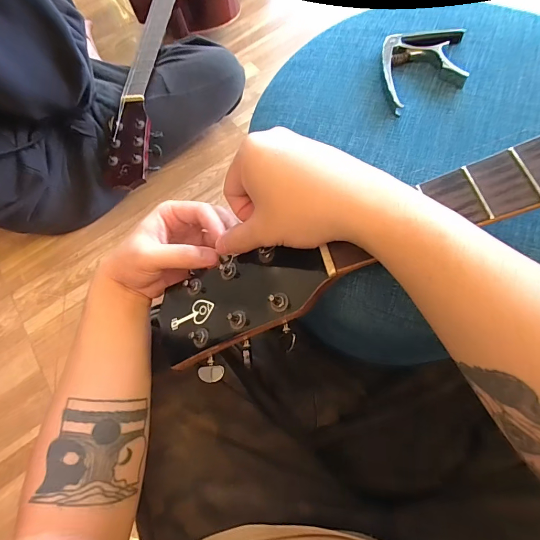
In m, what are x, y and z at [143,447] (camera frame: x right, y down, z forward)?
(-0.123, 0.172, 0.353)

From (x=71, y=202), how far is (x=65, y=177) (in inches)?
1.78

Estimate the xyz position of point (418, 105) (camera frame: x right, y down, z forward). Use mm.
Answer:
(128, -141, 311)

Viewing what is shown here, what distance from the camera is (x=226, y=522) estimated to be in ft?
1.190

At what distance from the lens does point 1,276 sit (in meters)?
0.754

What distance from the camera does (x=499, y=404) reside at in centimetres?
19.4

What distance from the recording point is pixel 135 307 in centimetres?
36.7

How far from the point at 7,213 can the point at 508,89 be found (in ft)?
2.371

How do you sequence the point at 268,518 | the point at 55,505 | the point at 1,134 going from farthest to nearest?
the point at 1,134, the point at 268,518, the point at 55,505

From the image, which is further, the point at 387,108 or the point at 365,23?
the point at 365,23

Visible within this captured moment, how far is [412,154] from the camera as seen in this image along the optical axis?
29.7 cm

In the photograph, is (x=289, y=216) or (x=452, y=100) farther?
(x=452, y=100)

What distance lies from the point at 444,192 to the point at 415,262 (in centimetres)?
8.0

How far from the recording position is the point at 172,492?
369mm

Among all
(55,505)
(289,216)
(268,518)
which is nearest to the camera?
(289,216)

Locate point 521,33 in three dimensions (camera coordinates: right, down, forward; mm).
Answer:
(229, -215, 330)

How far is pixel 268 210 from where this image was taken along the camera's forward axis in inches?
9.53

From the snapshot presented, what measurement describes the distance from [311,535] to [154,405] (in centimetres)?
19.9

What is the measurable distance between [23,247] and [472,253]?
0.858m

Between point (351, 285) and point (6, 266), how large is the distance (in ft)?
2.557

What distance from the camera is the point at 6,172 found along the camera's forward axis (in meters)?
0.587

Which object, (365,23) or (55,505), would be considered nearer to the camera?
(55,505)

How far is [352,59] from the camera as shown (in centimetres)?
34.5
